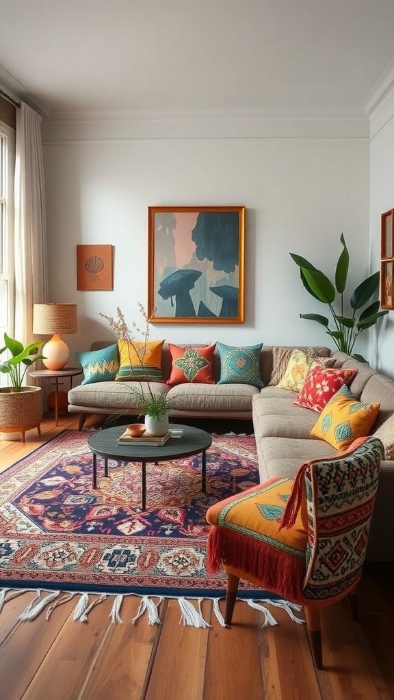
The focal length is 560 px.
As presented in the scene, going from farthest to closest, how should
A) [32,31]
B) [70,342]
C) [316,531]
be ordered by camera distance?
[70,342] > [32,31] > [316,531]

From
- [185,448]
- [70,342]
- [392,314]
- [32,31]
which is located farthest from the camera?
[70,342]

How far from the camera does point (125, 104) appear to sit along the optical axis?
5.32 metres

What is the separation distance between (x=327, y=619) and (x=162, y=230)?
425 cm

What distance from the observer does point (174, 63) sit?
14.3 ft

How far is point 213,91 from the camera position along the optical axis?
16.3 feet

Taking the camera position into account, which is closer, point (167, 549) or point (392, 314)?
point (167, 549)

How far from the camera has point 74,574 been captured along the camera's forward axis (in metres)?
2.43

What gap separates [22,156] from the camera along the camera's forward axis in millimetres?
5172

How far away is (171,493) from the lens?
342 cm

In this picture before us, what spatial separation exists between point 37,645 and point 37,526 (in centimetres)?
102

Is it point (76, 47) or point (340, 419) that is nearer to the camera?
point (340, 419)

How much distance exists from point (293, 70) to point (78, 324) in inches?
124

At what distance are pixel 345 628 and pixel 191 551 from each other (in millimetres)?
820

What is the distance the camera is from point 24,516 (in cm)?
305

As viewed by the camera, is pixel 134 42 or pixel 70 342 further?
pixel 70 342

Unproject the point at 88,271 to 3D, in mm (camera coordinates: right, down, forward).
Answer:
(-1111, -810, 5766)

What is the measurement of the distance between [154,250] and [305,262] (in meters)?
1.52

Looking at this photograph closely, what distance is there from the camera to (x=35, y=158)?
5.43 metres

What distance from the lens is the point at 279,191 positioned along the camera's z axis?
18.2 feet

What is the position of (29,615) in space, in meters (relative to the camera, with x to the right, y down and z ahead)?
(-0.63, 1.00, 2.13)

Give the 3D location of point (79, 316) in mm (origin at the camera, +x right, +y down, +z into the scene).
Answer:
(-1229, -346, 5859)

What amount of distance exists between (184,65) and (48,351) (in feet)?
8.90
